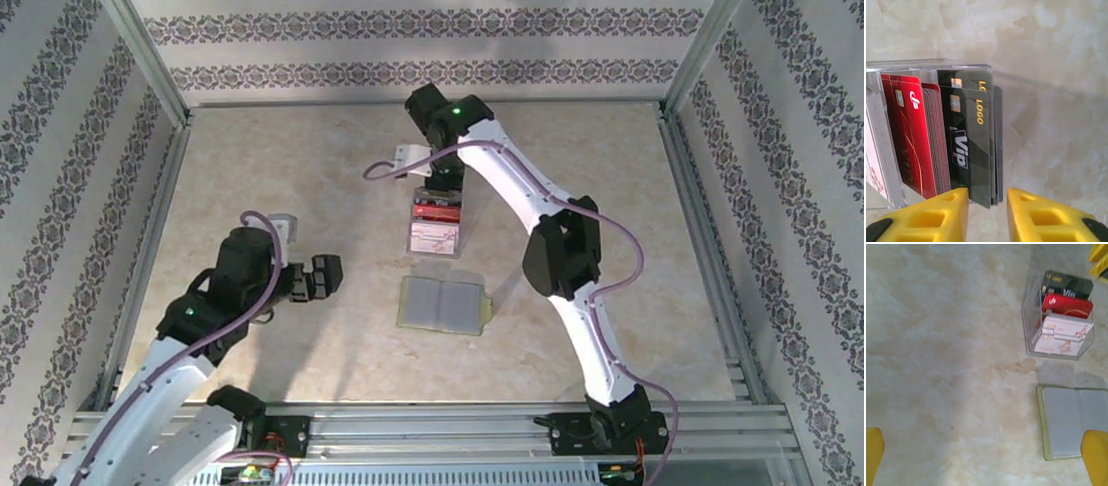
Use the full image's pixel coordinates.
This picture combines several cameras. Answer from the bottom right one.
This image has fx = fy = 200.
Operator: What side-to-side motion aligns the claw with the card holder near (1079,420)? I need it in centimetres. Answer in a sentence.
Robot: The left/right gap between the gripper fingers and the card holder near (1079,420) measures 15.1 cm right.
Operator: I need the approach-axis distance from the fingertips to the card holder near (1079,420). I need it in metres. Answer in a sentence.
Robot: The along-axis distance from the fingertips to the card holder near (1079,420) works out to 0.168 m.
